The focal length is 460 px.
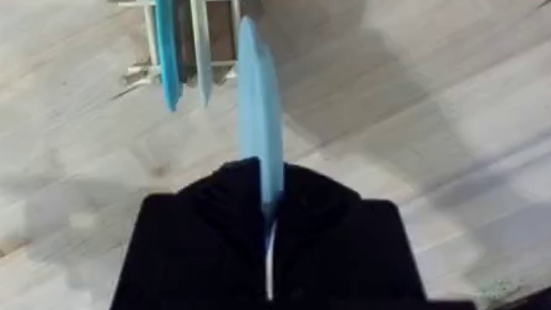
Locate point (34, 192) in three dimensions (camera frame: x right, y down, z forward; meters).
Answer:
(-0.246, 0.038, 0.460)

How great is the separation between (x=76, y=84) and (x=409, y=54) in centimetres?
31.2

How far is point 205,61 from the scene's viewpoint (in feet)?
1.051

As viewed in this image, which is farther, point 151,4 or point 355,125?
point 355,125

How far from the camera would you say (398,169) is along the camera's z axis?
0.449 m

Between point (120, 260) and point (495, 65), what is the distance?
1.371ft

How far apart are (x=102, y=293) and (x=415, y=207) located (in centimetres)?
34.3

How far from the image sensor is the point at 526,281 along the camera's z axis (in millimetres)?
485

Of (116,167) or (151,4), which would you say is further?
(116,167)

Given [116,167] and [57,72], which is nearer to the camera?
[57,72]

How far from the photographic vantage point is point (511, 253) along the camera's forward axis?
0.475 metres

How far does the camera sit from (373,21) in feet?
1.336

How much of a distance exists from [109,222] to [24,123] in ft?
0.419

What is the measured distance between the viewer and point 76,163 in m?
0.450

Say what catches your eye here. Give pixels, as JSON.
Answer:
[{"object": "dish rack", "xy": [186, 34]}, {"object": "light blue plate", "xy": [258, 96]}]

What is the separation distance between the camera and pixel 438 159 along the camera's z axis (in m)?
0.446

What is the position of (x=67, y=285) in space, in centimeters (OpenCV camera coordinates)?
(-22.4, 14.1, 49.2)

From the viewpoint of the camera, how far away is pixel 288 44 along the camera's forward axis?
41.4cm
